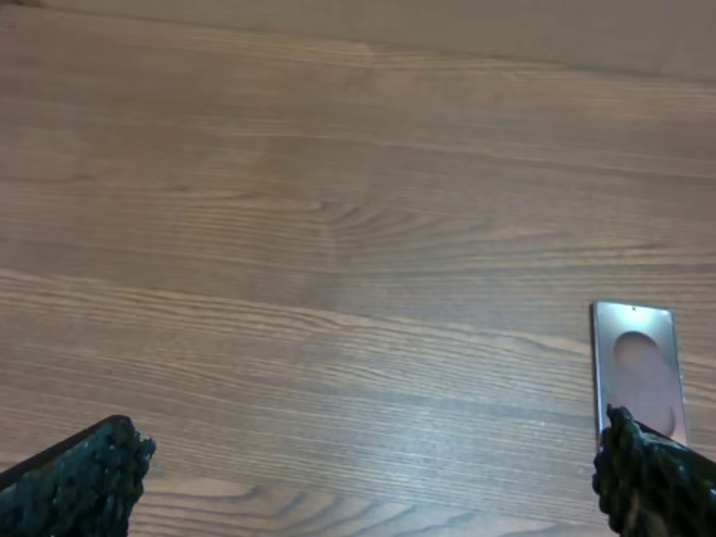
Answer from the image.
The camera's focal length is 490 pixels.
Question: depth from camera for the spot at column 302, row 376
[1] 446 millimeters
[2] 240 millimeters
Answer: [1]

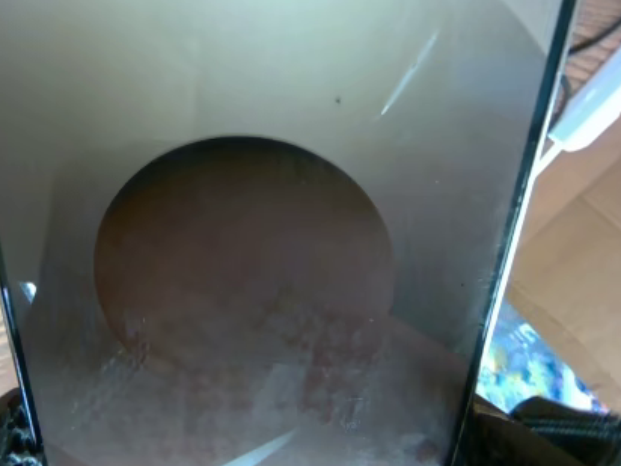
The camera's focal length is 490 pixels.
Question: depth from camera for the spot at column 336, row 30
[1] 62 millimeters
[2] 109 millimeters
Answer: [1]

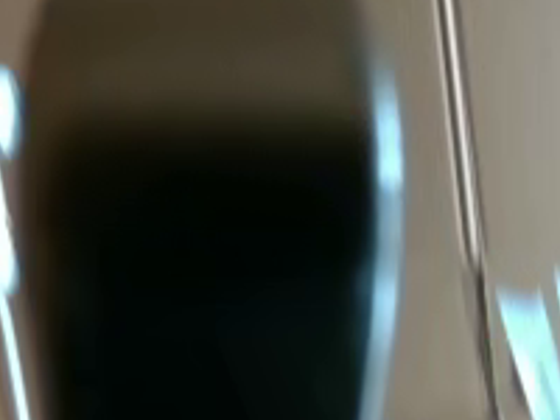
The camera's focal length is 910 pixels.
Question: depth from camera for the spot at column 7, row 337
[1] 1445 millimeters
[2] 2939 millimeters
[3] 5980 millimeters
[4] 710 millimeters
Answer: [4]

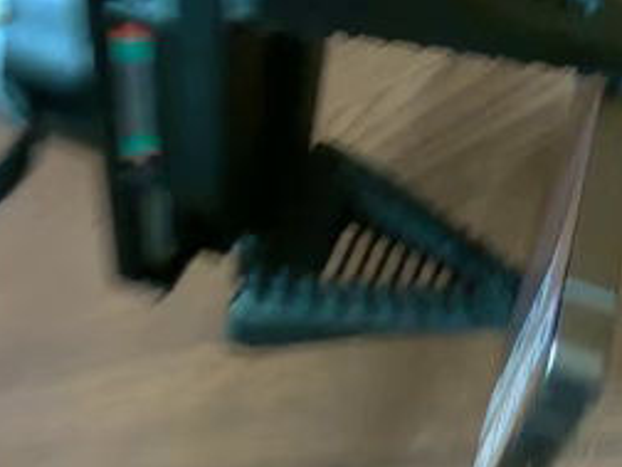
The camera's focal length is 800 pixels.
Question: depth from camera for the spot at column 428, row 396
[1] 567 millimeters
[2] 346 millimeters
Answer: [2]

